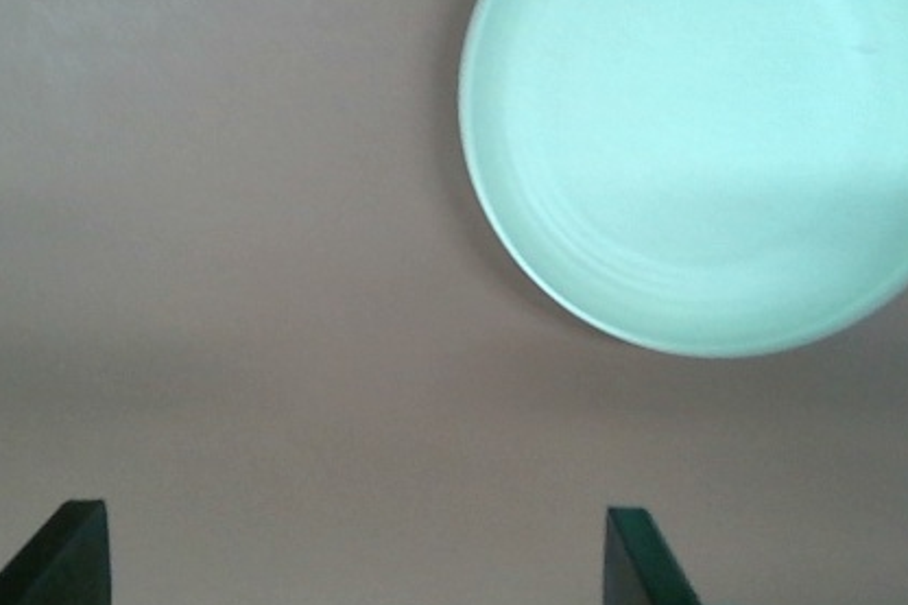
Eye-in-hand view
[request] How far should the fingers shift up or down, in the wrist frame, to be in line with the plate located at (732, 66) (centimetres)? Digits only. Count up as positive.
[reply] 10.2
[request] How far must the jaws travel forward to reach the level of the plate (centimetres)? Digits only.
[reply] 22.9
[request] What is the lateral distance, with direction, from the gripper tips to the plate (centimetres)? Digits only. Positive means left.
[reply] -15.4
